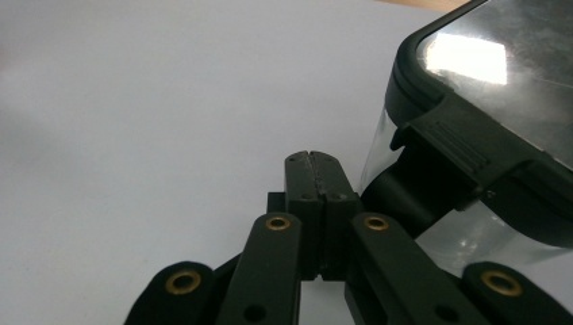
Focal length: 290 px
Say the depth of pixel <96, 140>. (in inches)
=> 7.5 in
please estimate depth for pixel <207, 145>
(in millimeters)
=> 182 mm
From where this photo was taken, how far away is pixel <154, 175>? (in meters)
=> 0.173 m
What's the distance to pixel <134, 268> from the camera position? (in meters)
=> 0.145 m
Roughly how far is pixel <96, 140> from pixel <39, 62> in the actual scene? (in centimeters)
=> 11.3 cm
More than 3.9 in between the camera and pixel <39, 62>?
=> Yes
